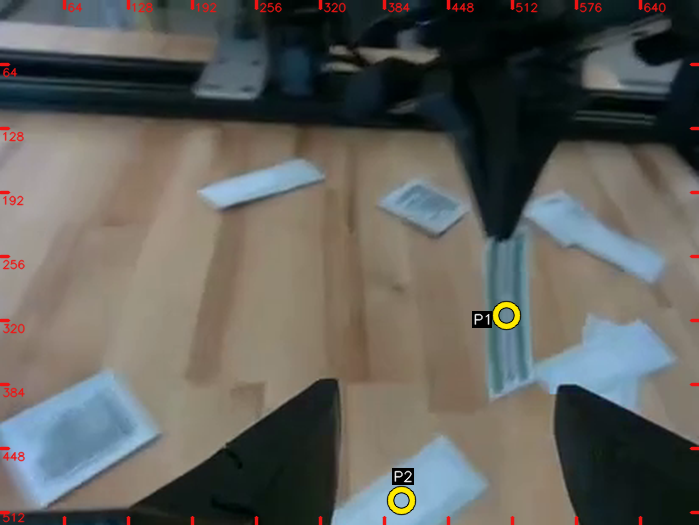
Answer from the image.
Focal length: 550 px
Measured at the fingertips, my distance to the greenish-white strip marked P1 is eighteen centimetres.
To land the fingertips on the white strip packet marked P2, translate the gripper one centimetre to the left, twelve centimetres down and eleven centimetres forward.
